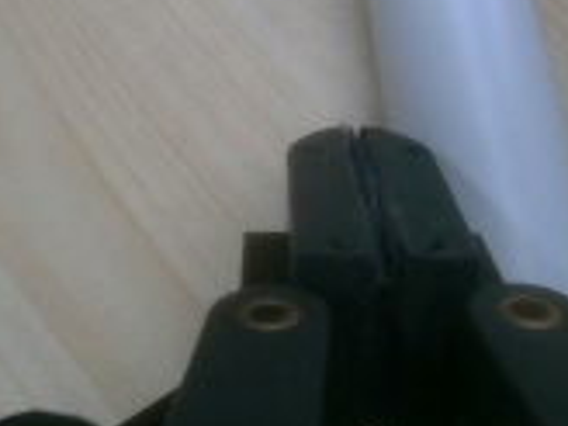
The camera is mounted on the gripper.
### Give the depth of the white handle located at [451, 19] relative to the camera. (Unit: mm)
121 millimeters

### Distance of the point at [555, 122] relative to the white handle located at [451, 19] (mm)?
24 millimeters

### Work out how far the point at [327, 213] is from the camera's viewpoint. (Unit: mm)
84 millimeters

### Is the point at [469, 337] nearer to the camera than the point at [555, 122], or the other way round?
the point at [469, 337]

